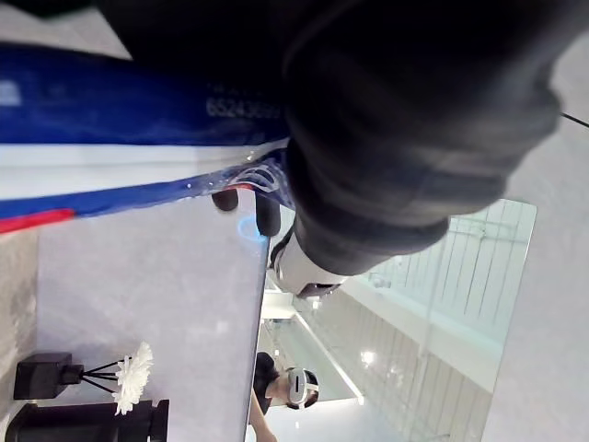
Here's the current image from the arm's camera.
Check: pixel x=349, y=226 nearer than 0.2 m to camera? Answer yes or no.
Yes
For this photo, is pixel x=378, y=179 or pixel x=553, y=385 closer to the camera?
pixel x=378, y=179
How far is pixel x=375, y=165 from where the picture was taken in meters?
0.064
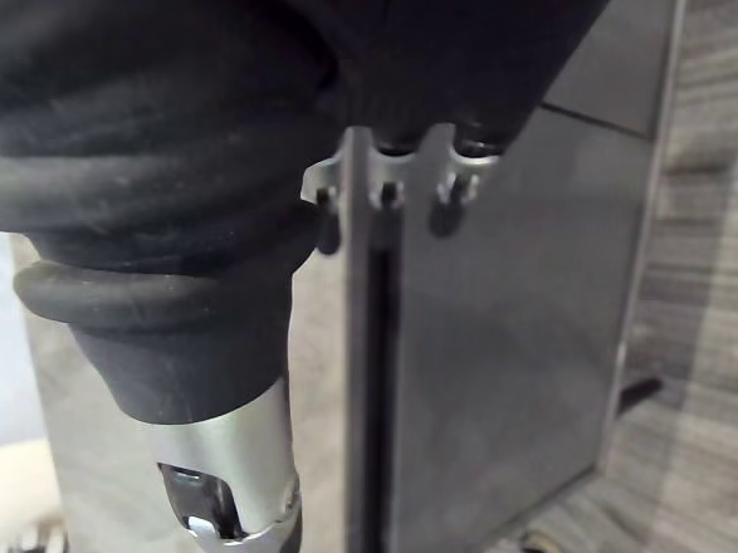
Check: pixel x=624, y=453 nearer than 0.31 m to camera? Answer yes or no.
No
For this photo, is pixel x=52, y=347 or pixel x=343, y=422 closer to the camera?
pixel x=52, y=347
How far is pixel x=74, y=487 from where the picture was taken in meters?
0.180
